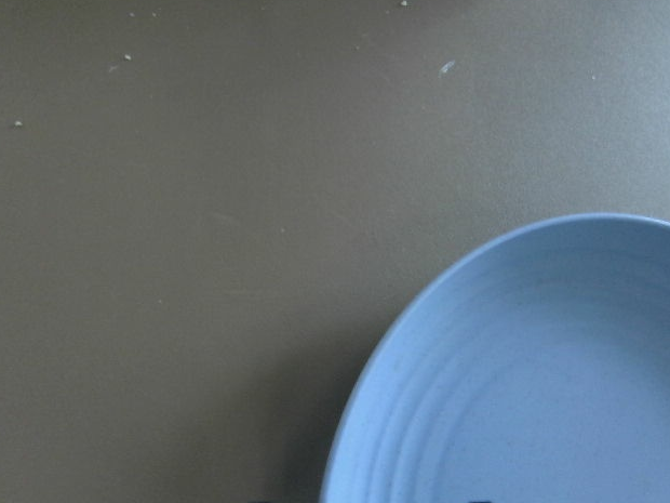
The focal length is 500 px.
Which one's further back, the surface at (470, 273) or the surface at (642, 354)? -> surface at (642, 354)
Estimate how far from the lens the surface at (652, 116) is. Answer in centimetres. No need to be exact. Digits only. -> 24
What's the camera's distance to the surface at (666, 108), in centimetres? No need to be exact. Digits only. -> 24
